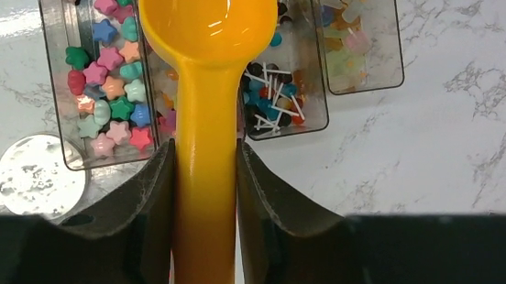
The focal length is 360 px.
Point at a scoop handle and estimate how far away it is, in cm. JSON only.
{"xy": [203, 246], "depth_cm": 12.5}
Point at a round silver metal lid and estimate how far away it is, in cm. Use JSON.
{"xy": [36, 184], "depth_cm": 35.0}
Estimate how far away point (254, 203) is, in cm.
8.7
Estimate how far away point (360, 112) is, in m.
0.40
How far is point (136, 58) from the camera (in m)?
0.35
